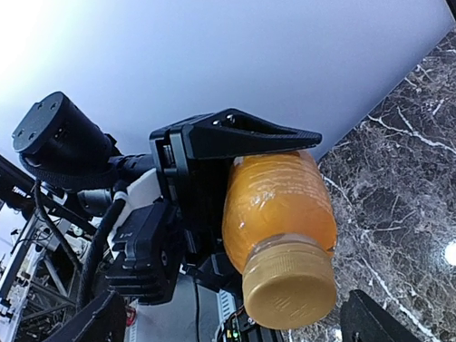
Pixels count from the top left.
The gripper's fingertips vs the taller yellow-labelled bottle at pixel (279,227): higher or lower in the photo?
lower
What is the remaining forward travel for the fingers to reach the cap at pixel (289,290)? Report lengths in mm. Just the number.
14
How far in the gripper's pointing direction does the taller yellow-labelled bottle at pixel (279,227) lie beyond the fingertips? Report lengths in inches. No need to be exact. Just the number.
2
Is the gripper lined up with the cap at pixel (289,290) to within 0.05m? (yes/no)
yes
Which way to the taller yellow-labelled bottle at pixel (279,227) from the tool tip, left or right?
right
